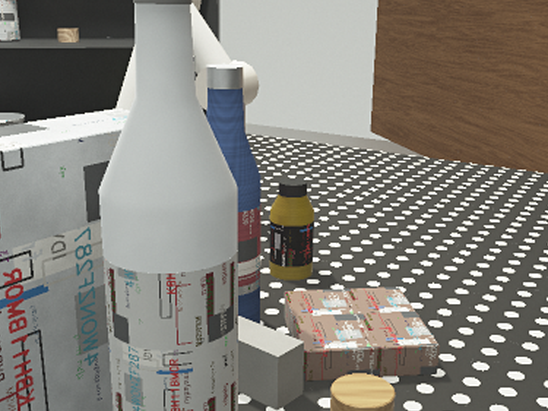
3D distance between the block at (269, 364) and the spot at pixel (31, 398)	16.2 centimeters
the bottle at (291, 231) distance from the spot at pixel (59, 319)	32.3 centimeters
the block at (269, 364) camera range	51.1 centimeters
depth of the box at (9, 285)	41.8 centimeters
